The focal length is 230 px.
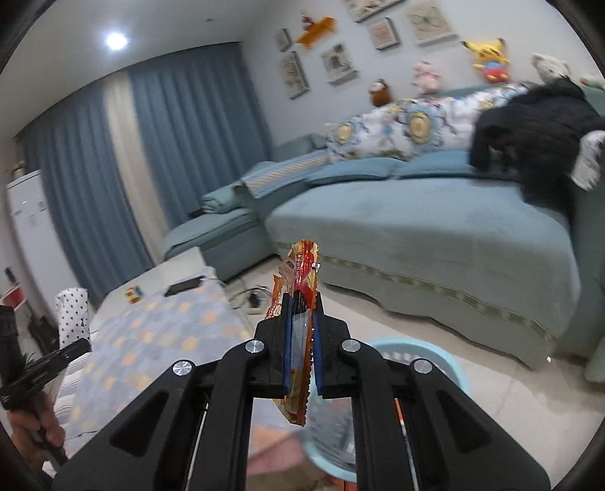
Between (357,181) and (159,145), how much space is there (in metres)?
2.106

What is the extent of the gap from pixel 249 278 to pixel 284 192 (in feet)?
2.057

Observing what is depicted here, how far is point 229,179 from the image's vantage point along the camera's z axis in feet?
8.072

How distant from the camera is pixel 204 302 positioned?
59.5cm

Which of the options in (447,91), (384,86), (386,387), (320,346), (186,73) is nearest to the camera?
(386,387)

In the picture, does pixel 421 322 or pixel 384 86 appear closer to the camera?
pixel 421 322

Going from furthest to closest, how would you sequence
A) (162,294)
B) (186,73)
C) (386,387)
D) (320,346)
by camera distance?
(186,73)
(162,294)
(320,346)
(386,387)

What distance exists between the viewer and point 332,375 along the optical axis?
2.62 inches

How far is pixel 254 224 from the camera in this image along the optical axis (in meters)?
1.587

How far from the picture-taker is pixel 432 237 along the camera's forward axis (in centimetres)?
57.3

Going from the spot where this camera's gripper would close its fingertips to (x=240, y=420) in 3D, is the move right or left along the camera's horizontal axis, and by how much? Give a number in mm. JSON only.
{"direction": "left", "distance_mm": 17}

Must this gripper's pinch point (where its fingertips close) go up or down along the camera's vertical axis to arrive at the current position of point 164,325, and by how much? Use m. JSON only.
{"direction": "down", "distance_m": 0.185}

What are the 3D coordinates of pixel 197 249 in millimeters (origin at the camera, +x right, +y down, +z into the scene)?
(-583, 26, 1204)

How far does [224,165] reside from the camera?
7.884 ft

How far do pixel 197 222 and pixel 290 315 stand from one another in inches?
75.85

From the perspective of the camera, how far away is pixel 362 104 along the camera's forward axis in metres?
1.461

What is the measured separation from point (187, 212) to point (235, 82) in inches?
66.39

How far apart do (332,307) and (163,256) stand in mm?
1087

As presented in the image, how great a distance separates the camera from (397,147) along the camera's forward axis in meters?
1.117

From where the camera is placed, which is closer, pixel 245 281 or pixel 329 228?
pixel 329 228

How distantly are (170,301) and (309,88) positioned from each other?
6.647 ft

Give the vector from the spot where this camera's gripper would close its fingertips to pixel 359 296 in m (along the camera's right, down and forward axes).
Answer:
(0.261, 0.201, 0.908)

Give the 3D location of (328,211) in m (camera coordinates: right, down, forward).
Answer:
(0.109, -0.144, 0.981)

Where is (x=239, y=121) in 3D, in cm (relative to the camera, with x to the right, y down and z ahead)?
(-73.8, -146.2, 239.6)

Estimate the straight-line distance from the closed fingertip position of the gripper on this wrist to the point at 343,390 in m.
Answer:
0.067

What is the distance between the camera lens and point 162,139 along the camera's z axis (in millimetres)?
1967

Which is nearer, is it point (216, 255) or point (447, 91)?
point (447, 91)
